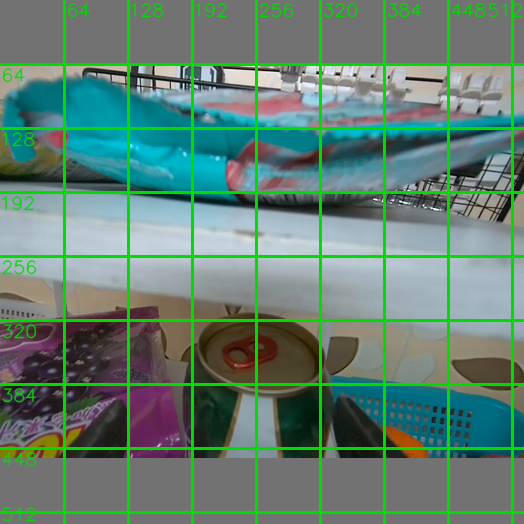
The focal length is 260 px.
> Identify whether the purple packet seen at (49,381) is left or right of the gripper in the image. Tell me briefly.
Hmm, left.
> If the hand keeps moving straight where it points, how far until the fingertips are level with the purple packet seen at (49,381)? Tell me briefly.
46 mm along the approach axis.
